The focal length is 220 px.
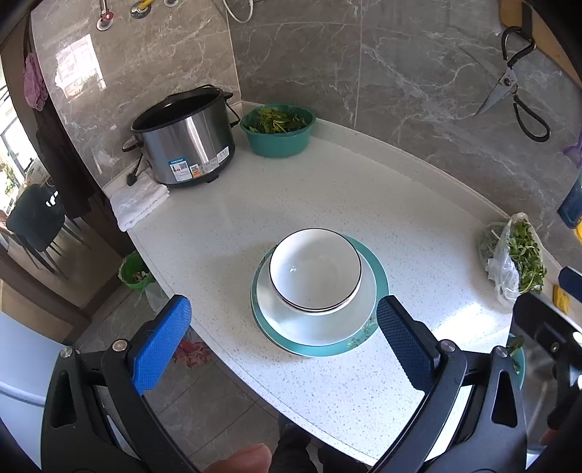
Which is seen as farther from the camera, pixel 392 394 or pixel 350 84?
pixel 350 84

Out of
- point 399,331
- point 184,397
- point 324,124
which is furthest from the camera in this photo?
point 184,397

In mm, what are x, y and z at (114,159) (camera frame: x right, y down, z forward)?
(-569, -246, 557)

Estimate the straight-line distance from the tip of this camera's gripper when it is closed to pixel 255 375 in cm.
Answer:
28.2

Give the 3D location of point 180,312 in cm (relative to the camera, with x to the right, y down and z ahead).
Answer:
(-5.1, 3.8, 9.6)

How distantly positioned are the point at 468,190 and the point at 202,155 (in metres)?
0.718

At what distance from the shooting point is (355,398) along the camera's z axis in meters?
0.263

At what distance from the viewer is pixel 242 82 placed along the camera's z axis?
0.780m

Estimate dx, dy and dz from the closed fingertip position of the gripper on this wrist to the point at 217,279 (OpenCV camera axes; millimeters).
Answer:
(-139, 59, 308)

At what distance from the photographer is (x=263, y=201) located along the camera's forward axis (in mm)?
558

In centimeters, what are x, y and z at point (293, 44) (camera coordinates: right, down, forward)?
(2.3, -59.3, 52.2)

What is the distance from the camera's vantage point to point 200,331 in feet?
1.239

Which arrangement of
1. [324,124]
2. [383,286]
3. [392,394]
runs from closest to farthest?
1. [392,394]
2. [383,286]
3. [324,124]

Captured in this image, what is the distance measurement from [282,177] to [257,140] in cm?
13.4

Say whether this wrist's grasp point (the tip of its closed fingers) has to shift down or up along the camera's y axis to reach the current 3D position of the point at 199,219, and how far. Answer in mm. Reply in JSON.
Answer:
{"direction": "up", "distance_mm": 70}

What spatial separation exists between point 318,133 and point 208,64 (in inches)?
19.83

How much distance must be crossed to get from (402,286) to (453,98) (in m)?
0.449

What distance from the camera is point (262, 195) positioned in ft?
1.877

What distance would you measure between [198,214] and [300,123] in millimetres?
412

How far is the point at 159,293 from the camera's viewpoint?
4.073ft

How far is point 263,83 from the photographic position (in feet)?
2.359

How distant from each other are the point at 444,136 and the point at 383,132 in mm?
181

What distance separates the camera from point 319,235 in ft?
1.051

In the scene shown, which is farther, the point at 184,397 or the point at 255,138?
the point at 184,397

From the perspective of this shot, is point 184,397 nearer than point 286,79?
No

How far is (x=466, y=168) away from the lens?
1.403ft

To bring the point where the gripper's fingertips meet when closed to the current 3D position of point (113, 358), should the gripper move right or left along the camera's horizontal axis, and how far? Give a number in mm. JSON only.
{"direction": "left", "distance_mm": 62}
